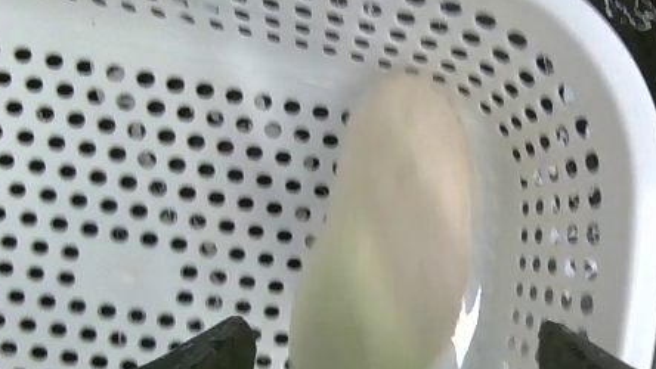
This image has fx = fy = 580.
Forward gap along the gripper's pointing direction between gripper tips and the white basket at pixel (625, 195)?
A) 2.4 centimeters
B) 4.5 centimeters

B) 4.5 centimeters

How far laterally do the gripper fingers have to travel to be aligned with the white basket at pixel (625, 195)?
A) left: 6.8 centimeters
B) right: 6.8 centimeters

B) right: 6.8 centimeters

